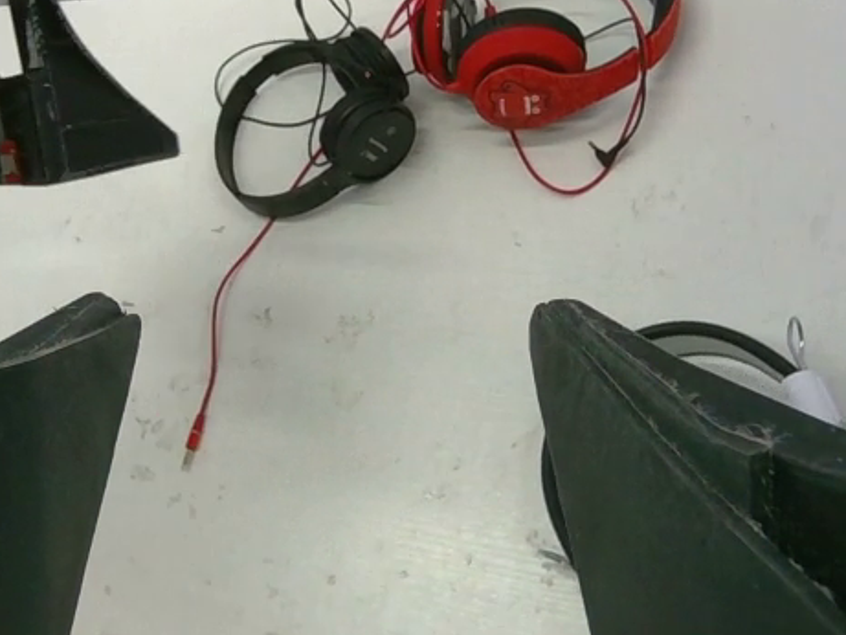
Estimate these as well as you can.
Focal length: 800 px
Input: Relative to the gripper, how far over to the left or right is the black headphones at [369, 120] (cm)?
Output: 2.1 cm to the right
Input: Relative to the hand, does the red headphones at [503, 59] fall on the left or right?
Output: right
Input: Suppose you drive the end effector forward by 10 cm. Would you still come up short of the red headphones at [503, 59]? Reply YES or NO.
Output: YES
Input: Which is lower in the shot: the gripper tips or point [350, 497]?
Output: point [350, 497]
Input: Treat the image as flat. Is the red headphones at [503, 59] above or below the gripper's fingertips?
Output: above
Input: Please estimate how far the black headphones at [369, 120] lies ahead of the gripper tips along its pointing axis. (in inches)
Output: 12.9 in
